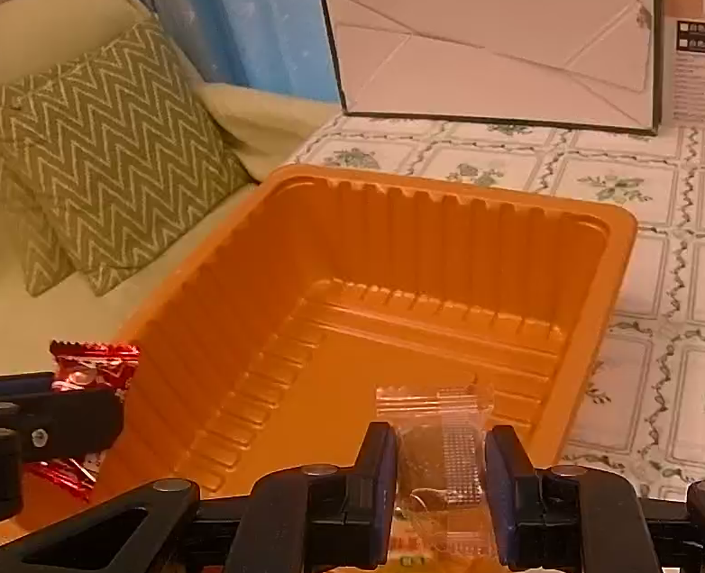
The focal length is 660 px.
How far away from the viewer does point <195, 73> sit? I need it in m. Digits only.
1.341
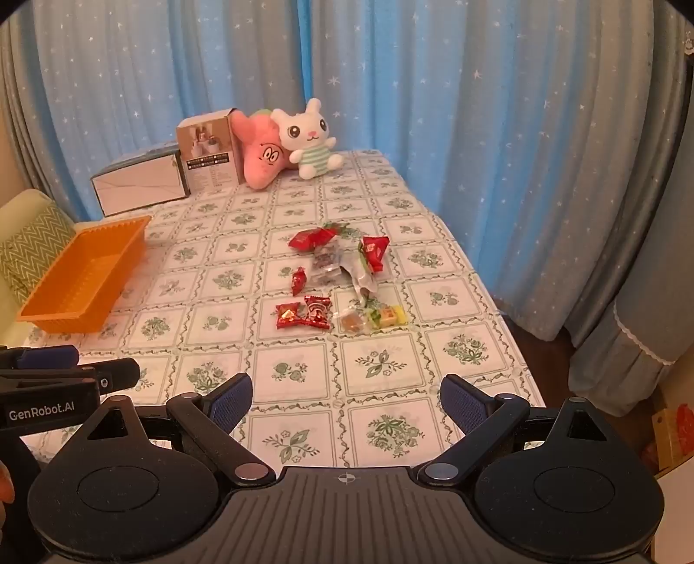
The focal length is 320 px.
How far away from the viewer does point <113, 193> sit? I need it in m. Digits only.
0.654
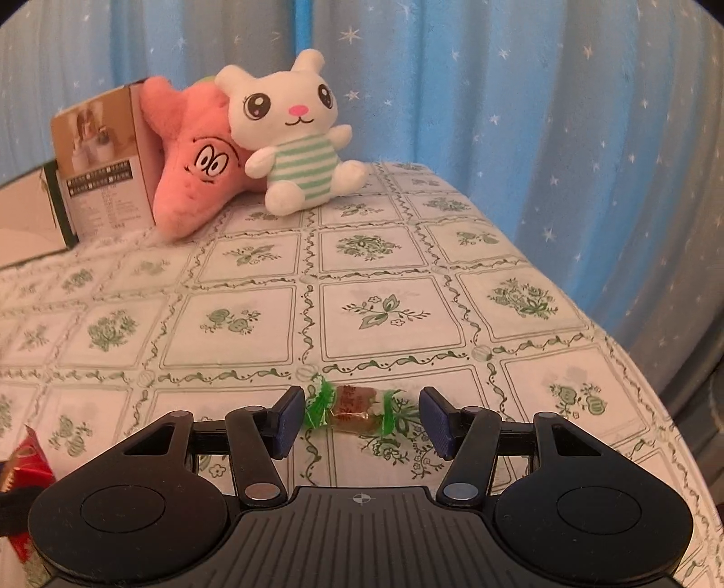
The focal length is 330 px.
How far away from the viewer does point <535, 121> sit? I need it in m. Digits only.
0.474
